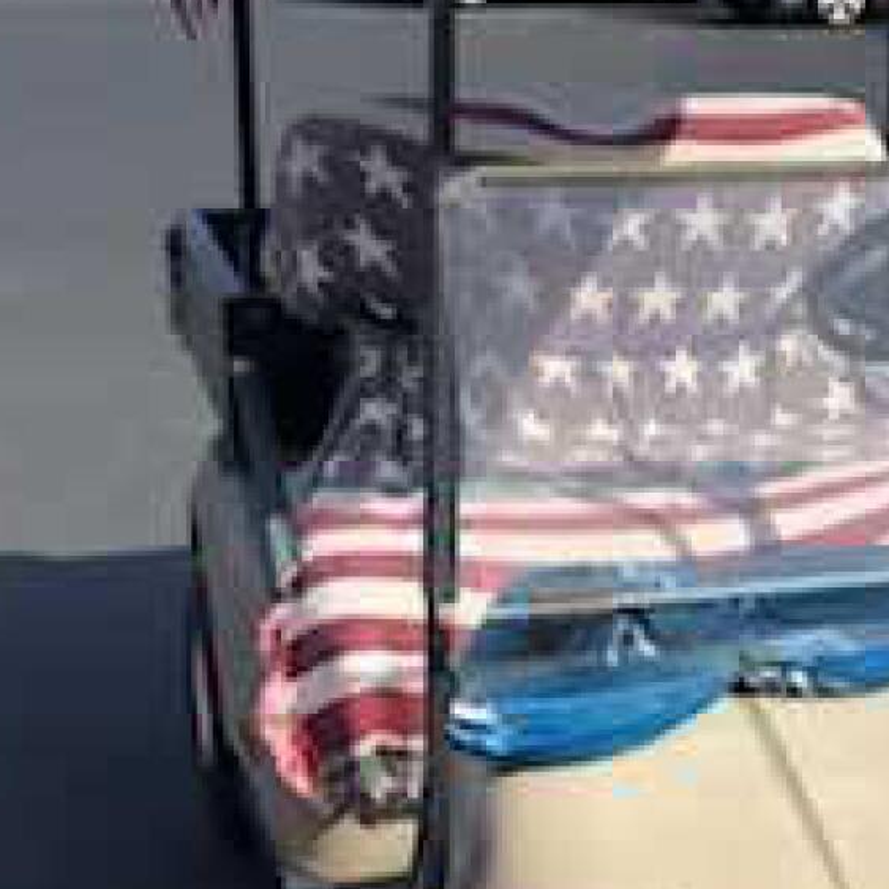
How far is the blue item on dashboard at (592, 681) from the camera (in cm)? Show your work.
Opposite edges: (457, 692), (733, 687)
Real span ≈ 27.7 cm
Span in the image = √((733 − 457)² + (692 − 687)²) = 276 px
Focal length ≈ 2520 px
Depth = focal length × real span ÷ span in the image = 2520 × 27.7 ÷ 276 = 252.9 cm
